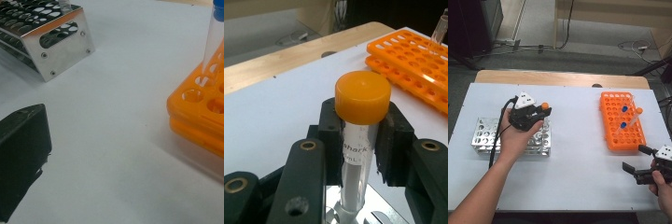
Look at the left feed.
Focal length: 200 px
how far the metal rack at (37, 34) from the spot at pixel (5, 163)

255 mm

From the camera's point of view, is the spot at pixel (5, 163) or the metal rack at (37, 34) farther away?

the metal rack at (37, 34)

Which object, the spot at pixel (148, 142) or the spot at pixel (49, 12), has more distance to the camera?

the spot at pixel (49, 12)

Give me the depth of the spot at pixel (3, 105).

301 mm

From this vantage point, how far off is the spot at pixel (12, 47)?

333 mm

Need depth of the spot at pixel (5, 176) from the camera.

64 mm

